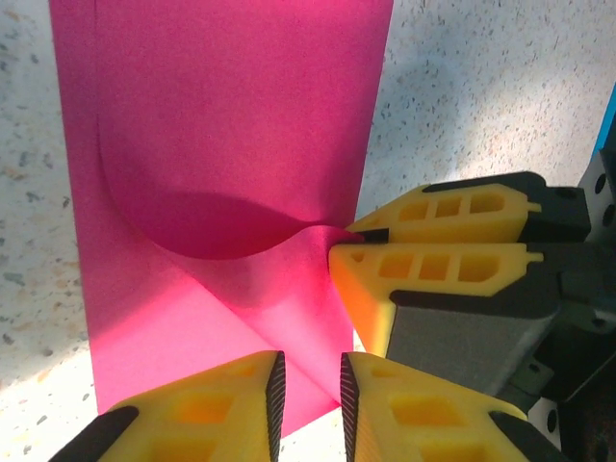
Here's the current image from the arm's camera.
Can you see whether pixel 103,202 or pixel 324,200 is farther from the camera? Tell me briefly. Between pixel 324,200 and pixel 103,202, the one that lies farther from the camera is pixel 324,200.
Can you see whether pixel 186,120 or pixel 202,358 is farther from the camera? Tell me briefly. Between pixel 202,358 and pixel 186,120, the one that lies farther from the camera is pixel 202,358.
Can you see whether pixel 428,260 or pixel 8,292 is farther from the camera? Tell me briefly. Between pixel 8,292 and pixel 428,260, the one that lies farther from the camera is pixel 428,260.
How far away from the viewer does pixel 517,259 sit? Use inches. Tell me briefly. Along the camera's viewing axis, pixel 517,259 is 3.8 in out.
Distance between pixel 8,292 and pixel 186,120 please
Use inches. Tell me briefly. As the crow flies, pixel 8,292 to pixel 186,120 is 2.2 in.
